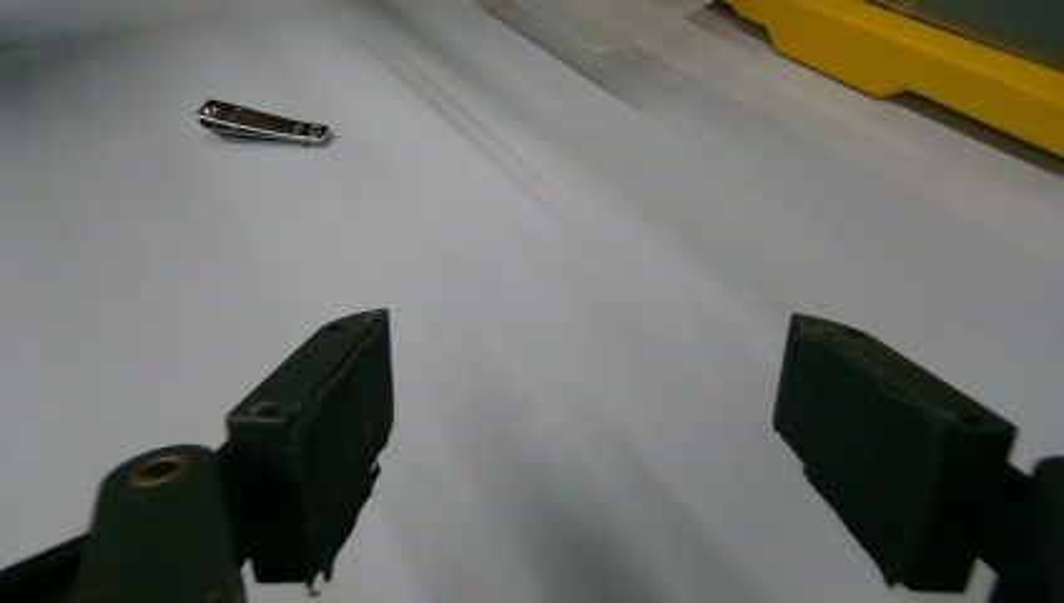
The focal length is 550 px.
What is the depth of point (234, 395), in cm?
16.4
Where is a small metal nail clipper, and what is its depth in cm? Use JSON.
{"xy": [262, 121], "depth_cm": 23.1}
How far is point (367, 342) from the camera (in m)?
0.09
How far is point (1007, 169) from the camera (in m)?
0.18
